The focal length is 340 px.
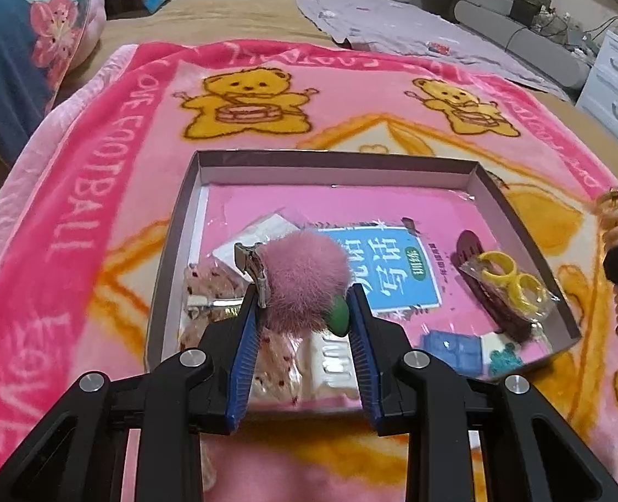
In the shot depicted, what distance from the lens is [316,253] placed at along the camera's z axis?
10.7 centimetres

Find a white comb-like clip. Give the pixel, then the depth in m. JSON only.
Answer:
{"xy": [334, 362], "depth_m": 0.177}

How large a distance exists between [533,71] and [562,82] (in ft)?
0.63

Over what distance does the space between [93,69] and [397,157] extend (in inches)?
24.44

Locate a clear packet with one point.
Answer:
(512, 279)

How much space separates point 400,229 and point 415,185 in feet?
0.25

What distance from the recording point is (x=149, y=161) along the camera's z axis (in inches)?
12.92

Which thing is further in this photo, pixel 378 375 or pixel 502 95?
pixel 502 95

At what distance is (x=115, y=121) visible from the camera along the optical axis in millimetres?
371

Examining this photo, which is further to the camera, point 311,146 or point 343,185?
point 311,146

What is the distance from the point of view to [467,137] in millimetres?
446

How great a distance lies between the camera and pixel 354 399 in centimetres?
16.9

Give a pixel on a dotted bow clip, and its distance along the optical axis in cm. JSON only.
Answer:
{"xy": [216, 299], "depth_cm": 20.3}

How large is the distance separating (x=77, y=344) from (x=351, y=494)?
0.20m

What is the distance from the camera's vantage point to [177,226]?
0.24 meters

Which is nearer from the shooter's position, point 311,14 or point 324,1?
point 311,14

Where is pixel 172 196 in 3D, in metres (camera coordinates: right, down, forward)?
(-0.130, -0.049, 0.300)

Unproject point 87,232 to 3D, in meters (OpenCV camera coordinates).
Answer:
(-0.200, -0.012, 0.260)

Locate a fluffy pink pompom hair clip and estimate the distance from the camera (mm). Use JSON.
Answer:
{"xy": [304, 279], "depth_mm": 102}

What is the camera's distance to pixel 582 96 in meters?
1.15

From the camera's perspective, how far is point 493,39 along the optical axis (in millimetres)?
1578

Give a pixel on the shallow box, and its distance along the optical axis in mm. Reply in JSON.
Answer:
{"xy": [337, 164], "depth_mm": 321}
